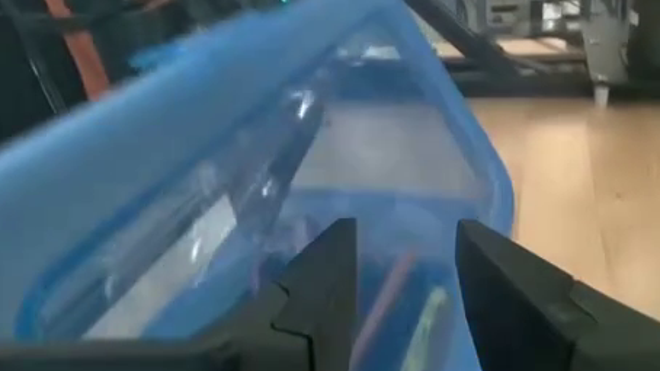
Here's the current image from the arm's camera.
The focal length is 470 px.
- Compare the depth of the point at (531, 220) and the point at (519, 112). Which is farther?
- The point at (519, 112).
- Is the point at (524, 179) nearer to the point the photo was taken from than the point at (436, 8)? True or false?
- True.
- When you look at this picture and think about how far things are from the camera, which would you say is nearer, the point at (476, 280) or the point at (535, 176)?
- The point at (476, 280).
- What's the z-distance of the point at (471, 234) from the camera?
- 3.7 in.
